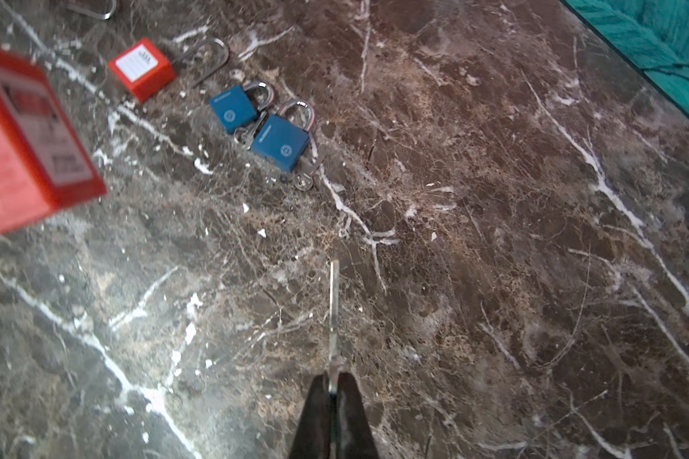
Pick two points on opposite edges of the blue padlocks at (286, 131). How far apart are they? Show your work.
Physical size ≈ 4.5 cm
Opposite edges: (268, 119), (307, 144)
Apparent size = √((307 - 268)² + (144 - 119)²) = 46 px
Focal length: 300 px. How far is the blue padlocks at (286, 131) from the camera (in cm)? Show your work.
Distance from the camera = focal length × physical size / apparent size = 300 × 4.5 / 46 = 29.3 cm
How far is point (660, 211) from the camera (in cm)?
31.5
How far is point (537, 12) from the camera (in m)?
0.37
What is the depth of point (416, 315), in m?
0.27
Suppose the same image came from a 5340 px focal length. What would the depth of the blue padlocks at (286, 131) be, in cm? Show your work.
Distance from the camera = focal length × physical size / apparent size = 5340 × 4.5 / 46 = 522.4 cm
